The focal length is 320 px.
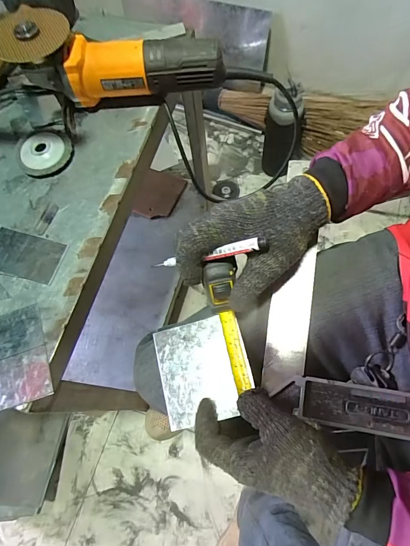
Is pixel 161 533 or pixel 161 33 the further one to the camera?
pixel 161 533

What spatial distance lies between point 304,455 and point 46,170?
17.95 inches

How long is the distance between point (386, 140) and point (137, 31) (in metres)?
0.459

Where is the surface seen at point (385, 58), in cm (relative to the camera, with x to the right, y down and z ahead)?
(53.4, -62.5, 100.1)

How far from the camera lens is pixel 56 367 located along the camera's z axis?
1.203ft

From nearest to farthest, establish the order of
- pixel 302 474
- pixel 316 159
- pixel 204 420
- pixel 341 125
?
1. pixel 302 474
2. pixel 204 420
3. pixel 316 159
4. pixel 341 125

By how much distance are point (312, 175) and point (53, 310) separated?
1.050 ft

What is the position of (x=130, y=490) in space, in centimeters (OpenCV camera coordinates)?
(-18.3, 53.6, 75.4)

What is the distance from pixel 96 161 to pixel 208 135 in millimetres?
782

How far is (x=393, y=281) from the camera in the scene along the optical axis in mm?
342

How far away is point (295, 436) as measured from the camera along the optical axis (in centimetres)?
26.7

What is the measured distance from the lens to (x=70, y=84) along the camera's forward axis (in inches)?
17.96

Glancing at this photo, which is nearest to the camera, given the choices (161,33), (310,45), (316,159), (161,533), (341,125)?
(316,159)

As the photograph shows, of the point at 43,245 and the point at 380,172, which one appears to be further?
the point at 43,245

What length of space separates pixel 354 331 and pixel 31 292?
376 mm

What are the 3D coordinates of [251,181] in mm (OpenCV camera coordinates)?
(155, -292, 1084)

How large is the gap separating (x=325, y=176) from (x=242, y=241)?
104 millimetres

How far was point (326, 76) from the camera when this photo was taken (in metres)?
1.134

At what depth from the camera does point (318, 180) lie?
12.45 inches

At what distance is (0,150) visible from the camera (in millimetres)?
478

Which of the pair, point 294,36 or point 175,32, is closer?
point 175,32

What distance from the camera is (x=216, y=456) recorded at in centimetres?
28.6

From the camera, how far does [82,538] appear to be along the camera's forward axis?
28.17 inches
